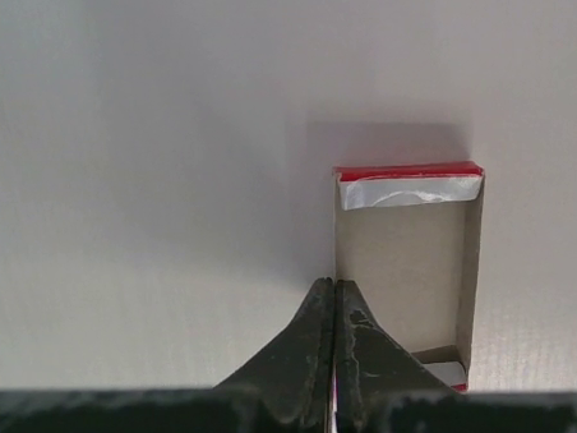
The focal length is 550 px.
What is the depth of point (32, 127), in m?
0.13
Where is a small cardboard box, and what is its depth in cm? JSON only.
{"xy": [407, 208], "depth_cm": 14.3}
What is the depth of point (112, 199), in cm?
13.7
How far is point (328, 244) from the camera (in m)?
0.14
